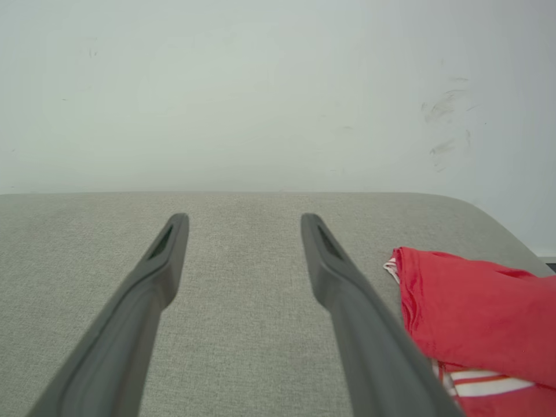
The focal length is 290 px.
[request] how far apart the spot at (260, 387) and the spot at (234, 239)
Answer in inches. Answer in a sentence.
[reply] The spot at (260, 387) and the spot at (234, 239) are 7.4 in apart.
[request] What's the depth of the spot at (464, 69) in this frame? Answer in inches. Answer in a sentence.
[reply] The estimated depth of the spot at (464, 69) from the camera is 23.0 in.
[request] How far apart are the spot at (269, 229) and the spot at (464, 69) in real space, point to point? Answer in inches. Answer in a sentence.
[reply] From the spot at (269, 229) to the spot at (464, 69) it is 20.3 in.
[request] Please report the distance between the lens and the spot at (269, 229). Answer in inches. Answer in a sentence.
[reply] From the viewpoint of this photo, the spot at (269, 229) is 15.8 in away.
[request] whats closer to the camera the spot at (260, 387) or the spot at (234, 239)
Answer in a sentence.
[reply] Of the spot at (260, 387) and the spot at (234, 239), the shallower in depth is the spot at (260, 387).
